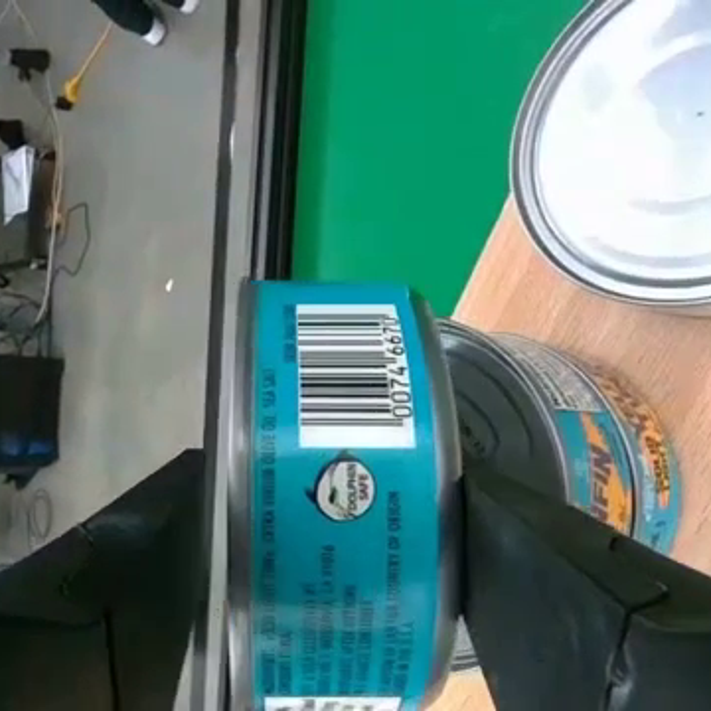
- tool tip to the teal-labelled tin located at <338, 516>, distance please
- ~2 centimetres
